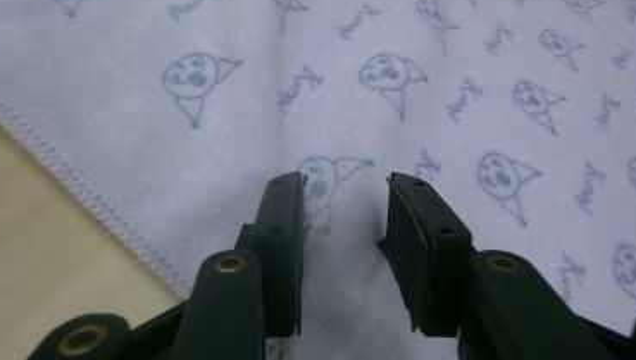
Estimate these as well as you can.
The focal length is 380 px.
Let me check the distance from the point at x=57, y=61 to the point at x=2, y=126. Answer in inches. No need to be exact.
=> About 1 inch.
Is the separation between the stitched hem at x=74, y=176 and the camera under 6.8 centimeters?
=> no
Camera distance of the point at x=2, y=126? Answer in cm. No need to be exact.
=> It's 10 centimeters away.
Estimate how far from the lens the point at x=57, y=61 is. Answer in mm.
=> Maybe 118 millimeters.
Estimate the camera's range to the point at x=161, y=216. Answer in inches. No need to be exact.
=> Around 4 inches.
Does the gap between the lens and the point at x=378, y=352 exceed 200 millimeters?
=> no
